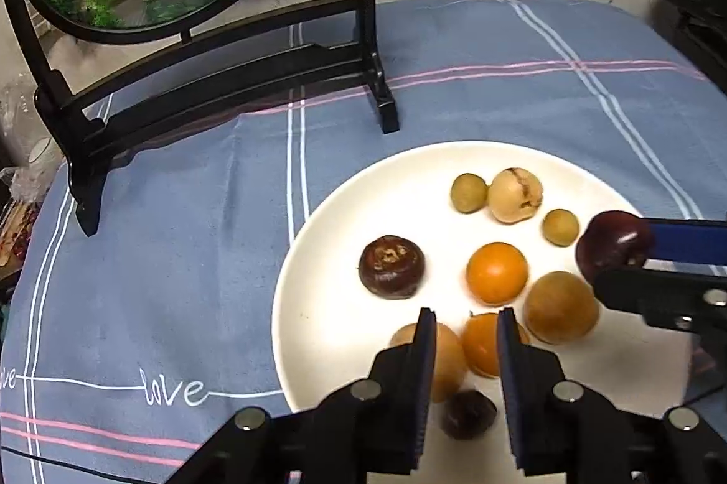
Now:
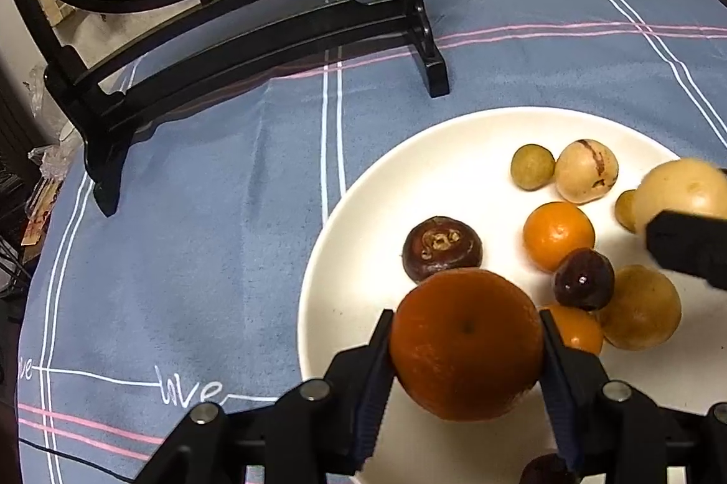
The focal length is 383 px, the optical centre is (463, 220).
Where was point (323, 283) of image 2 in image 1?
[291, 293]
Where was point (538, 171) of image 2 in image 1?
[473, 196]
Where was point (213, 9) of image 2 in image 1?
[190, 49]
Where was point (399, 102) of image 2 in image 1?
[355, 138]
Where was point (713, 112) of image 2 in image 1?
[638, 139]
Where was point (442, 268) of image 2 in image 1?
[392, 277]
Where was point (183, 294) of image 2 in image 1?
[165, 306]
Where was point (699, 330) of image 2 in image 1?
[619, 326]
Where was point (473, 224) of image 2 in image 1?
[417, 241]
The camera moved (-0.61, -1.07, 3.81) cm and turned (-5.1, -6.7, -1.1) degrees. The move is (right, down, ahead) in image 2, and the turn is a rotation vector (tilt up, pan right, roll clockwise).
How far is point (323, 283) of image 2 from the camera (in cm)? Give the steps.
Match in image 1: (291, 293)
Lens distortion: too large to triangulate
Depth by eye: about 17.9 cm
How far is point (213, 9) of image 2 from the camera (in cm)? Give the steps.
Match in image 1: (190, 49)
Lens distortion: too large to triangulate
Depth by eye: about 22.2 cm
